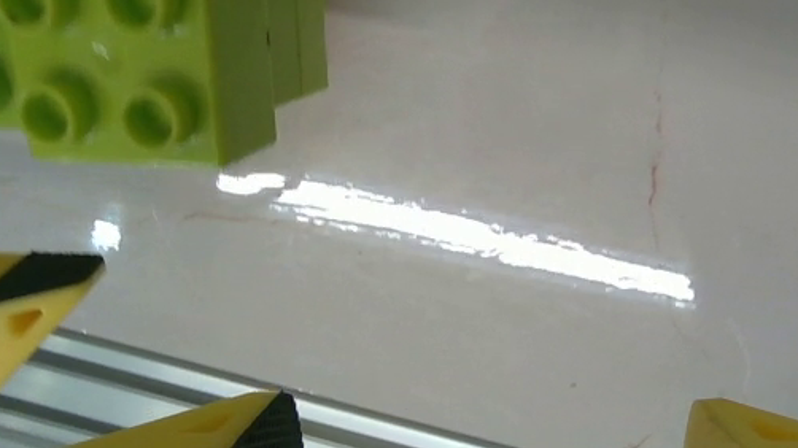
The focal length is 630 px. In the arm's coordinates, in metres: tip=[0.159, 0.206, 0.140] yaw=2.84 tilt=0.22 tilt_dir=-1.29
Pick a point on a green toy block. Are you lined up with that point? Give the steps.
Green toy block: pixel (127, 50)
Spot straight below the gripper: (534, 196)
Gap right in the image ≈ -0.052 m
Gap up in the image ≈ 0.054 m
Image right, in the arm's axes = (cos(yaw), sin(yaw)) = (cos(2.84), sin(2.84)) = (-0.955, 0.297)
Image up, in the arm's axes = (-sin(yaw), cos(yaw)) = (-0.297, -0.955)
Move = gap right · image right + gap up · image up = -0.052 · (-0.955, 0.297) + 0.054 · (-0.297, -0.955) = (0.034, -0.067) m
New position = tip + move = (0.159, 0.206) + (0.034, -0.067) = (0.193, 0.139) m
Length of the move = √(0.034² + (-0.067)²) = 0.075 m
Lined up (within 0.02 m)? 0.075 ≥ 0.02, so no
